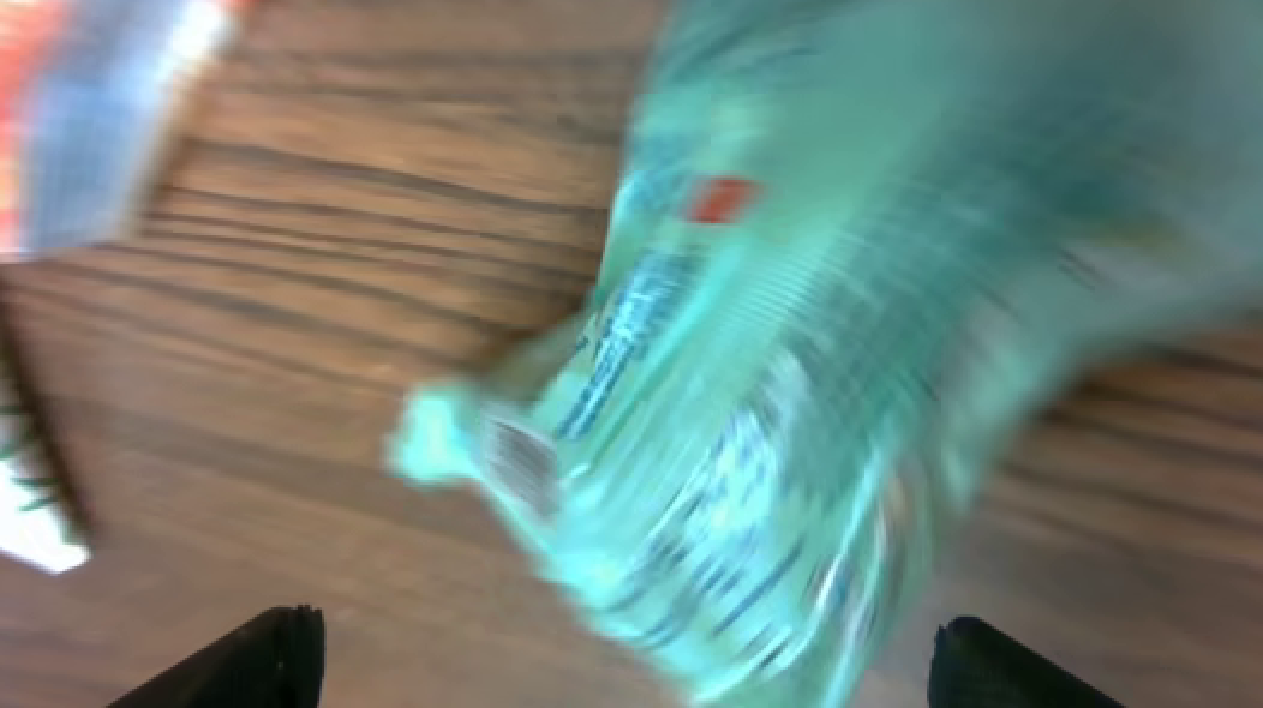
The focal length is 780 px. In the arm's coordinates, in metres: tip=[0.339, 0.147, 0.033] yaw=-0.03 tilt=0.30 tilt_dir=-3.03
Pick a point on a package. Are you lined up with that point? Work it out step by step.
Package: pixel (44, 39)
Going straight down, the gripper lands at: (707, 455)
Gap right in the image ≈ -0.088 m
Gap up in the image ≈ 0.066 m
Image right, in the arm's axes = (cos(yaw), sin(yaw)) = (cos(-0.03), sin(-0.03)) = (1.000, -0.030)
Image up, in the arm's axes = (-sin(yaw), cos(yaw)) = (0.030, 1.000)
Move = gap right · image right + gap up · image up = -0.088 · (1.000, -0.030) + 0.066 · (0.030, 1.000) = (-0.086, 0.069) m
Goal = tip + move = (0.339, 0.147) + (-0.086, 0.069) = (0.253, 0.216) m
Distance to move = √((-0.086)² + 0.069²) = 0.110 m
Lined up (within 0.02 m)? 0.110 ≥ 0.02, so no
